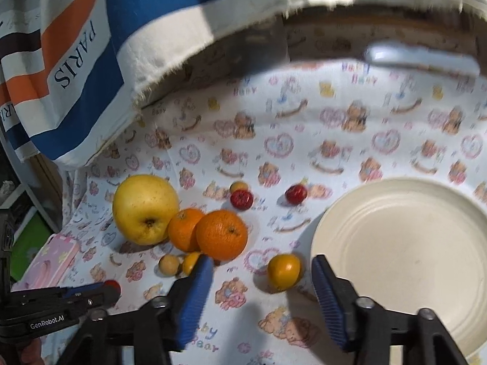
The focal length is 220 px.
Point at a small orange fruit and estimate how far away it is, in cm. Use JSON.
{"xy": [221, 234], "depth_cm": 19.5}
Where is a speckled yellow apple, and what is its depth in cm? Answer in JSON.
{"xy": [145, 201], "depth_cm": 21.2}
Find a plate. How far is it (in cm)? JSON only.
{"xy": [413, 245], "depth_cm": 16.7}
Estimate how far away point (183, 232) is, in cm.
21.5
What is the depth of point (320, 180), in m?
0.271
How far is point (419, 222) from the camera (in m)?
0.182
